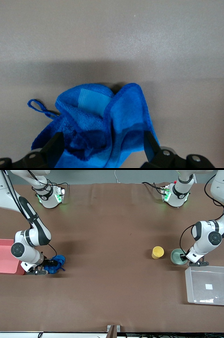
Operator: lateral offset of the soft cloth near <101, 122> from the gripper fingers?
Robot: 0.1 centimeters to the left.
Operator: For alignment with the soft cloth near <101, 122>, how much vertical motion in the tool frame does the gripper need?
A: 2.3 centimeters down B: 2.3 centimeters up
Robot: B
